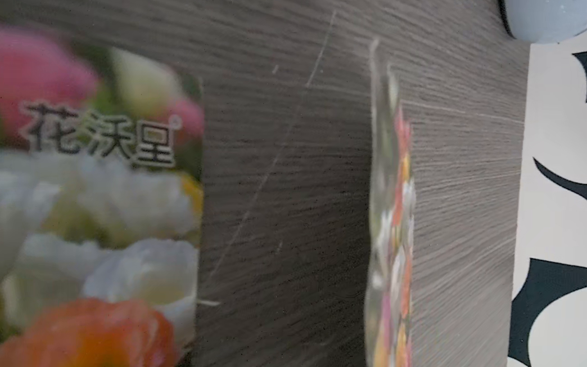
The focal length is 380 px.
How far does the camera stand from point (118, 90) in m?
0.09

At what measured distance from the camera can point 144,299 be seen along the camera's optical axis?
0.09 metres

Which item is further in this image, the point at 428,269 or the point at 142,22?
the point at 428,269

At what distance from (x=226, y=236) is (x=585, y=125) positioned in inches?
14.02

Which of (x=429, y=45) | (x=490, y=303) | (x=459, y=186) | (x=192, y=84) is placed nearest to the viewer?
(x=192, y=84)

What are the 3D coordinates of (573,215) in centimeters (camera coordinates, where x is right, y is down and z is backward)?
(26.9, 2.7, -31.6)

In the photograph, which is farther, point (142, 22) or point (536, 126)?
point (536, 126)

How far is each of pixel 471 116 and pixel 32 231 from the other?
0.678ft

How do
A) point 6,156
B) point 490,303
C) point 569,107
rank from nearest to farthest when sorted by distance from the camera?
point 6,156, point 490,303, point 569,107

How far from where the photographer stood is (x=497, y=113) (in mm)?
244

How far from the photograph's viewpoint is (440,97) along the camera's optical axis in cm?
18.4

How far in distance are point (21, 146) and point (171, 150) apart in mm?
26

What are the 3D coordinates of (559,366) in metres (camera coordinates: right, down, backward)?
(0.276, 0.177, -0.330)

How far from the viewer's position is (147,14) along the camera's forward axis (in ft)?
0.30

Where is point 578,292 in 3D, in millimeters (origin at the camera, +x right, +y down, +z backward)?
(280, 99, -315)

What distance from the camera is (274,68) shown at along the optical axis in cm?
11.3

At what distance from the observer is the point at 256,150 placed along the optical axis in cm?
11.0

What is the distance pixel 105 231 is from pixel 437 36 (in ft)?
0.52

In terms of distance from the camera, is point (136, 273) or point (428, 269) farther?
point (428, 269)

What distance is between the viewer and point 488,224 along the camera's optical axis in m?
0.25

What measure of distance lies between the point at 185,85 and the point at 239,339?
0.06 m

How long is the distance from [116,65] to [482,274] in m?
0.25

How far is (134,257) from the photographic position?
0.294 feet
